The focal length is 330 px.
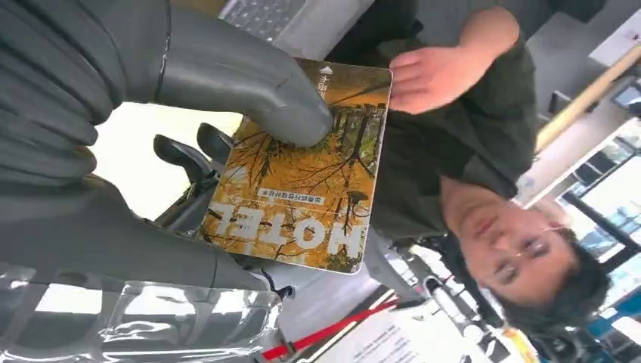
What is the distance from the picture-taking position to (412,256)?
76.97 inches

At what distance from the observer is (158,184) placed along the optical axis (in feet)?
1.955

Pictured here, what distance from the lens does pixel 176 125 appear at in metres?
0.525

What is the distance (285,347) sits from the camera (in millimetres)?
1823

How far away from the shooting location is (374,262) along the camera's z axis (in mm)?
3667

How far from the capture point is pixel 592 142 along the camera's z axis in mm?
2446
